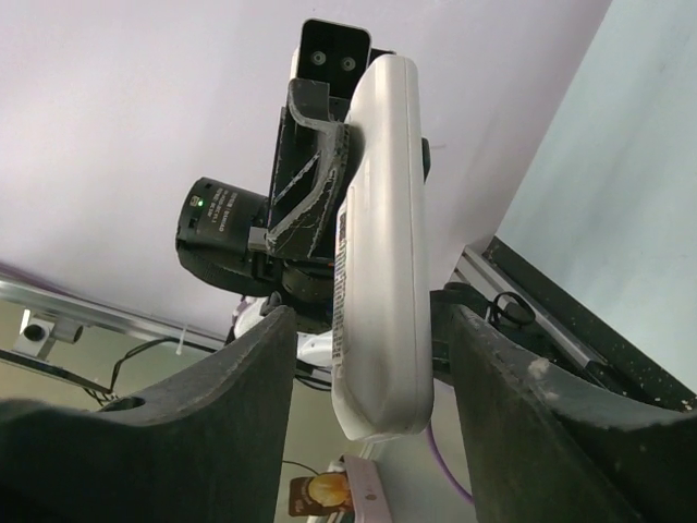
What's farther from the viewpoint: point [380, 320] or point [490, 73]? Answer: point [490, 73]
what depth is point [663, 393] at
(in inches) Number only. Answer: 13.1
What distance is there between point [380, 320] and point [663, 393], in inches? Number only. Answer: 12.5
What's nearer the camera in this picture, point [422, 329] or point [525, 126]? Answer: point [422, 329]
